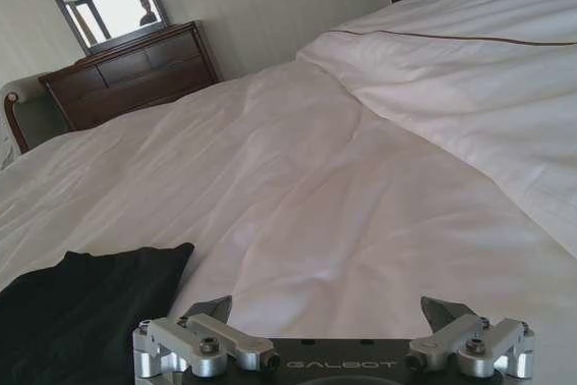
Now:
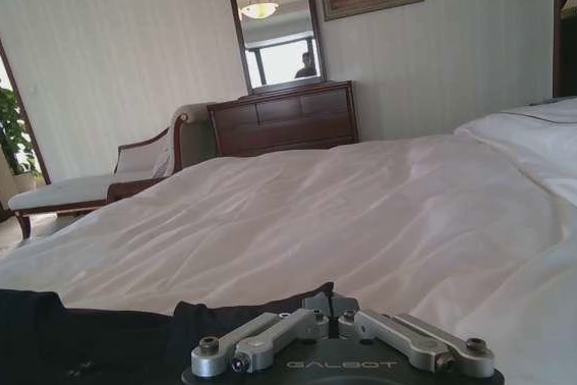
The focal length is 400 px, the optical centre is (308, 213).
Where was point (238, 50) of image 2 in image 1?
[57, 6]
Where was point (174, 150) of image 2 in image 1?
[15, 137]
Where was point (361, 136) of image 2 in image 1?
[224, 78]
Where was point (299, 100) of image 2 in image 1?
[145, 52]
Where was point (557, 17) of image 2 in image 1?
out of view
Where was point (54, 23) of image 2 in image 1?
out of view
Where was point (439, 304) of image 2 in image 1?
[237, 231]
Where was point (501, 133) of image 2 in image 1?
[327, 52]
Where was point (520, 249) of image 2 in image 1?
[315, 162]
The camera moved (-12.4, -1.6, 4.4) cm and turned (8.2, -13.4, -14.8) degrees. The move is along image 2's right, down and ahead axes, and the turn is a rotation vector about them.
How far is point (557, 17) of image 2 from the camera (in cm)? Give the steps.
In image 1: out of view, so can't triangulate
Depth ≈ 292.8 cm
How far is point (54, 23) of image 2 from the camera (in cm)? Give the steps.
In image 1: out of view, so can't triangulate
Depth ≈ 366.9 cm
